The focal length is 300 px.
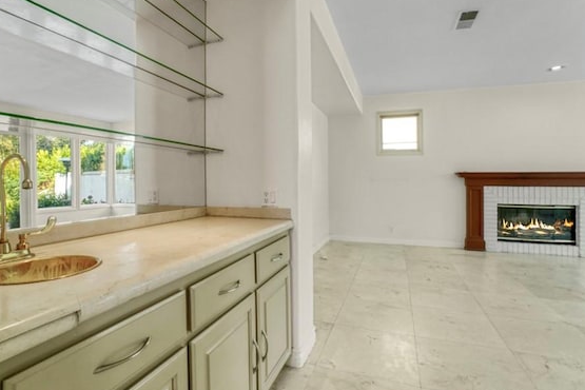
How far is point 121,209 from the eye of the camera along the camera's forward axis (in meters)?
1.64

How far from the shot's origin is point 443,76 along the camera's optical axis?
4.39 m

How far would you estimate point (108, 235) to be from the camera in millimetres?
1468

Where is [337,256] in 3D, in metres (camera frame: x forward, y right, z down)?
(4.65, 0.70, 0.94)

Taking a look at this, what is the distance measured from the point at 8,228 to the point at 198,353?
2.84 ft

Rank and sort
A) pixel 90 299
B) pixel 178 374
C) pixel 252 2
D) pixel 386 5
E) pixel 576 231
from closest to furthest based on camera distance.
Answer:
pixel 90 299 < pixel 178 374 < pixel 252 2 < pixel 386 5 < pixel 576 231

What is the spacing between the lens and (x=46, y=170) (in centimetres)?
131

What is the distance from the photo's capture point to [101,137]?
1.57 m

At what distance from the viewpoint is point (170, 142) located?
1925 mm

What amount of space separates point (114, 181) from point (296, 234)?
3.53 feet

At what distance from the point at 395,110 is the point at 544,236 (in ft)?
10.3

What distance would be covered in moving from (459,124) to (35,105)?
219 inches

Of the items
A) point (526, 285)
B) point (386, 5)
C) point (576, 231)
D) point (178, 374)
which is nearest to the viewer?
point (178, 374)

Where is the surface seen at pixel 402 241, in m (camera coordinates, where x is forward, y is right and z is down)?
(5.44, 1.98, 0.84)

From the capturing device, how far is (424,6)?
8.41ft

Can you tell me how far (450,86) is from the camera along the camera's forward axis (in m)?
4.92

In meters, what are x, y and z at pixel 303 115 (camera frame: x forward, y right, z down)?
(2.03, 0.07, -0.55)

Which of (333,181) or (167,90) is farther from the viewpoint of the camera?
(333,181)

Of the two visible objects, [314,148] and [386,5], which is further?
[314,148]

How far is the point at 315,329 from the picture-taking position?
243cm

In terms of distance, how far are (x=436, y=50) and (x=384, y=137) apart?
2202 millimetres

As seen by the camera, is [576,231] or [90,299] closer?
[90,299]

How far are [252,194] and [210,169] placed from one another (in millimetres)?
387
